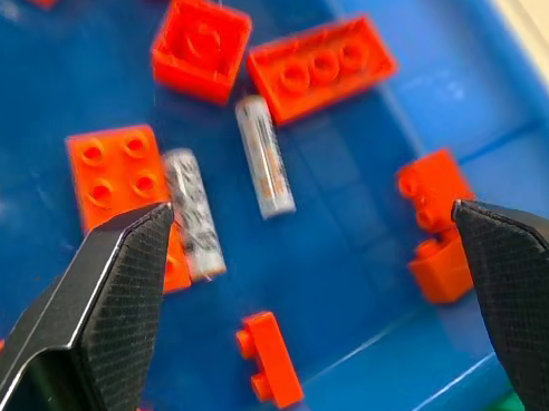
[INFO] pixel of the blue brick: not in the image
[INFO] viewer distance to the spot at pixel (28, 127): 0.159m
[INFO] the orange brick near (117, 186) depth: 0.149m
